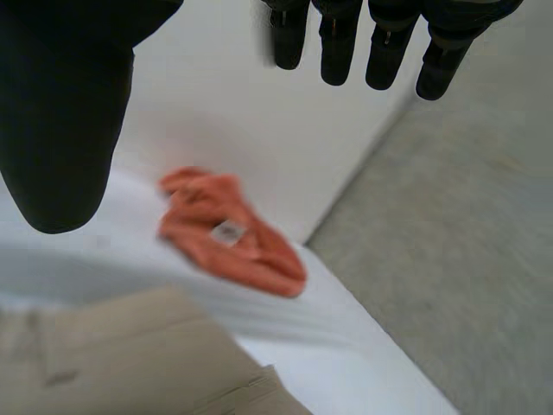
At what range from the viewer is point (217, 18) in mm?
584

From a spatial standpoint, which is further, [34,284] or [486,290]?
[486,290]

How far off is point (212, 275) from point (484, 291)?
1.570ft

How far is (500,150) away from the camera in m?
0.658

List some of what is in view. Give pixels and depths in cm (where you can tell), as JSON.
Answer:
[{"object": "tan garment", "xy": [130, 364]}, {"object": "orange cloth", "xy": [229, 238], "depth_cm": 52.8}]

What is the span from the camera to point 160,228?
1.603ft

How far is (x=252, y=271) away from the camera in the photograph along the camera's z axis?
1.728 feet

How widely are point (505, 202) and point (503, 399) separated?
32.9 centimetres

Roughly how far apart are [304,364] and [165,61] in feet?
1.719

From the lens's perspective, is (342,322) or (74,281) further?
(342,322)

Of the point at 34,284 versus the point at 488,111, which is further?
the point at 488,111

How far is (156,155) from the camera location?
65.0 centimetres

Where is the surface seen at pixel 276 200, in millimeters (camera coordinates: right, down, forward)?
(8, -11, 833)

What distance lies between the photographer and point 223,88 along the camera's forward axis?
649 mm

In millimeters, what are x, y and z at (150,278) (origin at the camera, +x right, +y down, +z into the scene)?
(-142, 86, 394)

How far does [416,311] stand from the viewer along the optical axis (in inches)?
26.60

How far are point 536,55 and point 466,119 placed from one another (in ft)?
0.537

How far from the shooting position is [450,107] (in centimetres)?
76.9
